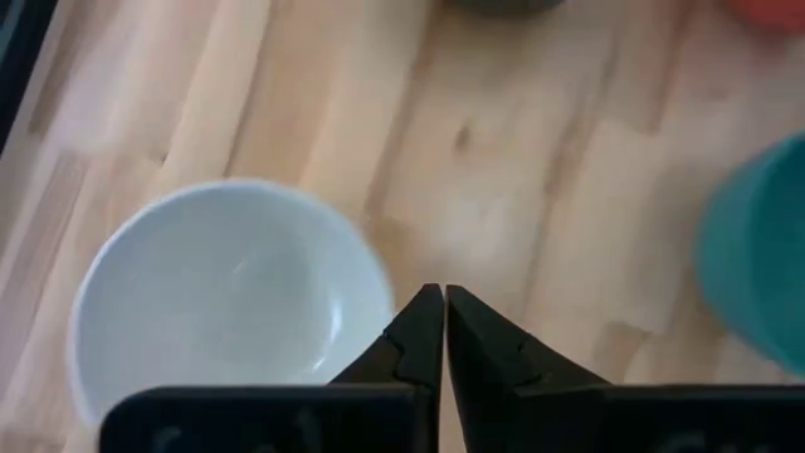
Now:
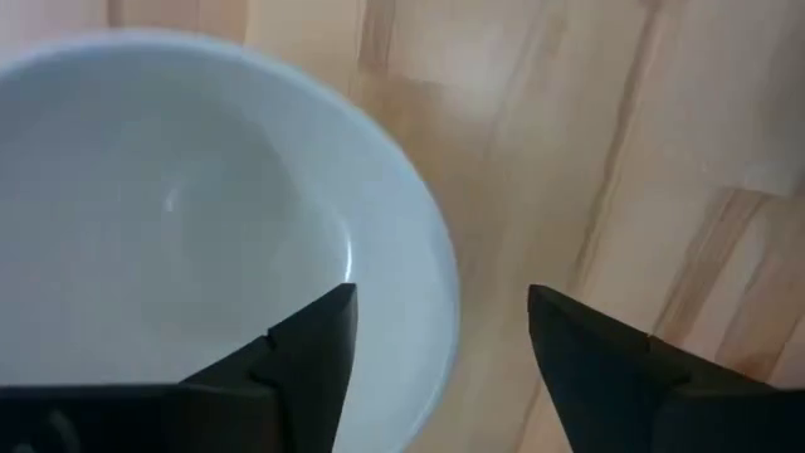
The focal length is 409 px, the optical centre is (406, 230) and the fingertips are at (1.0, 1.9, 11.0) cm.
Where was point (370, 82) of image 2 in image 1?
[372, 221]
